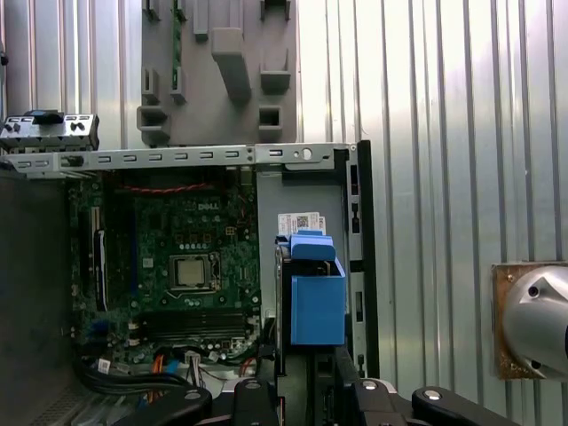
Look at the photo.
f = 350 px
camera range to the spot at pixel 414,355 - 47.9 cm.
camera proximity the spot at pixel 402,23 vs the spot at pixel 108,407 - The spot at pixel 108,407.
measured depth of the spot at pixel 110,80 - 47.1 cm.
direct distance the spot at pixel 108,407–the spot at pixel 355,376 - 37.6 cm.
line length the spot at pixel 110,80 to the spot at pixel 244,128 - 19.4 cm.
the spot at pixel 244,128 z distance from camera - 46.9 cm.
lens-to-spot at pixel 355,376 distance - 11.7 cm.
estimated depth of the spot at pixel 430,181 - 48.2 cm.
